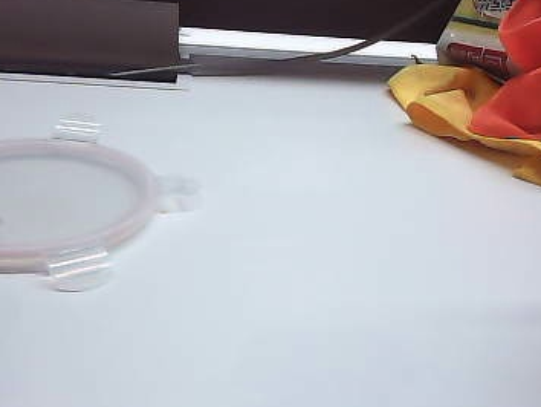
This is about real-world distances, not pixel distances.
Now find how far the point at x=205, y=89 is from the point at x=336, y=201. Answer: 9.7 inches
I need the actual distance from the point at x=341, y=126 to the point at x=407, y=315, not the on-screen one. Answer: 10.9 inches
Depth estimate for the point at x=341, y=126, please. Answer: 24.3 inches
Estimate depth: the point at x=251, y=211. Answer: 18.5 inches
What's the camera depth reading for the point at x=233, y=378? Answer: 12.6 inches
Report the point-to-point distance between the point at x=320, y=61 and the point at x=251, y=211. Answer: 14.0 inches
